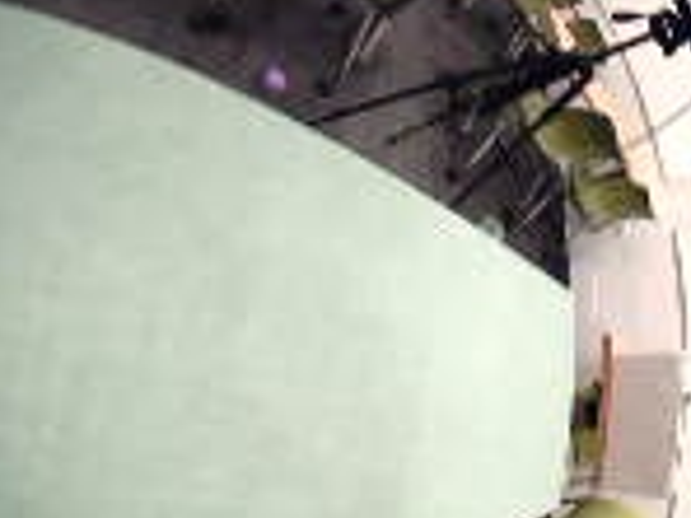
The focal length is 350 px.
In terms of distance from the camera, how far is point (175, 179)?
0.781ft

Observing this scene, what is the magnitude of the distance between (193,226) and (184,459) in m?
0.164

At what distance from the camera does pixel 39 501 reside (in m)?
0.132

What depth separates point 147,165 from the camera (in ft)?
0.746

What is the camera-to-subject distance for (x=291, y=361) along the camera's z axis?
26.7cm

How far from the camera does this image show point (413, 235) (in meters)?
0.382

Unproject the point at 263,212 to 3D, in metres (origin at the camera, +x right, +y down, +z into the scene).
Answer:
(-0.064, -0.038, 0.277)

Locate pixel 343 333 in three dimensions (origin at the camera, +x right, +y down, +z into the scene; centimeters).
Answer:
(-0.2, 6.5, 30.2)

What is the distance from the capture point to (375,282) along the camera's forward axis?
1.102ft

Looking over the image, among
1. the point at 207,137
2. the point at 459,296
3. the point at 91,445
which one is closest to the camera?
the point at 91,445

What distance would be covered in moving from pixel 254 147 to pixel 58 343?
0.206m

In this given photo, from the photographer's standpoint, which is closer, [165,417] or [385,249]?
[165,417]

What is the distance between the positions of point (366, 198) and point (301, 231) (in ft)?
0.283

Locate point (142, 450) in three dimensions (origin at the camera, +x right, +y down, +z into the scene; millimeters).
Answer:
(-132, 119, 183)

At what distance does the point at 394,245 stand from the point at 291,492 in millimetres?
252

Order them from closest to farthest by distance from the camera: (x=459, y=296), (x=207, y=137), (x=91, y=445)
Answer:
(x=91, y=445)
(x=207, y=137)
(x=459, y=296)

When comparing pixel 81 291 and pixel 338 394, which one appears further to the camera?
pixel 338 394

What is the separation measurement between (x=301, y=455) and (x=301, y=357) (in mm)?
82

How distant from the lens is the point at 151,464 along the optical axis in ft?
0.604

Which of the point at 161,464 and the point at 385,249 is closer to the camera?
the point at 161,464

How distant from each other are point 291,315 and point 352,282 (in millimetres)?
70

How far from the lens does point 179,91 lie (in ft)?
0.828

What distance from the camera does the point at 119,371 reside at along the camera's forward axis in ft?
0.618
